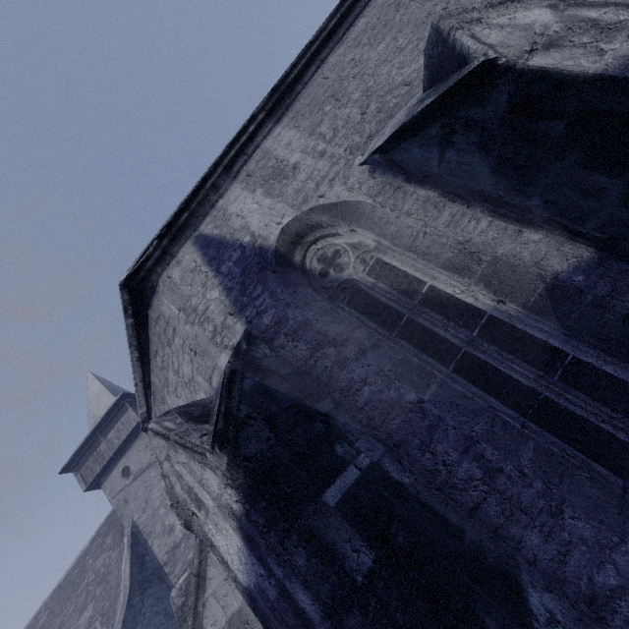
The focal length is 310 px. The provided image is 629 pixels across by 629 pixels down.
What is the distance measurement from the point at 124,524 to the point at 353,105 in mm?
16768

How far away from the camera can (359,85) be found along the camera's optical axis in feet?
12.5

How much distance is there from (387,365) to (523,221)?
1.67m

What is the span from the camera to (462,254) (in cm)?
282

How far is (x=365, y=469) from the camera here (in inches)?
84.1

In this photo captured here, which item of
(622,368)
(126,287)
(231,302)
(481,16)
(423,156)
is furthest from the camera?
(126,287)

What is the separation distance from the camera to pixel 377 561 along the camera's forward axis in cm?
159

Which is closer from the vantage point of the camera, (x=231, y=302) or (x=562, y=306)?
(x=562, y=306)

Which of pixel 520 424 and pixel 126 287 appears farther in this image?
pixel 126 287

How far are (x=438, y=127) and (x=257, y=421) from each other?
2.59 m

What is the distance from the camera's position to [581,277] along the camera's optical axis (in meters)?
2.39

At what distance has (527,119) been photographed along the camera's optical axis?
200cm

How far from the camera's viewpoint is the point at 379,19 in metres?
4.06

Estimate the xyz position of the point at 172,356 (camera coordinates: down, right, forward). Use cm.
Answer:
(53, -180, 398)

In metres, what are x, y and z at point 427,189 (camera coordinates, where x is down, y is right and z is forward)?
(-1.22, 1.10, 3.07)

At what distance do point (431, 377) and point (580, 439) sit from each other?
1100 mm

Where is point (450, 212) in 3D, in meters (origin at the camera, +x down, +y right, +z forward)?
(-0.94, 1.26, 2.91)

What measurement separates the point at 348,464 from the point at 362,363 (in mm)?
889

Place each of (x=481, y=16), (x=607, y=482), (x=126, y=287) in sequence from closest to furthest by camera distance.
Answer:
1. (x=481, y=16)
2. (x=607, y=482)
3. (x=126, y=287)

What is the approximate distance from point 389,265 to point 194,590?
4440 millimetres

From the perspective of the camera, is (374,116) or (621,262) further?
(374,116)

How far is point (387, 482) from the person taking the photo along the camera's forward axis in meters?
2.12

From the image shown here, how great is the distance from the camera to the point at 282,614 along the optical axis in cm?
150
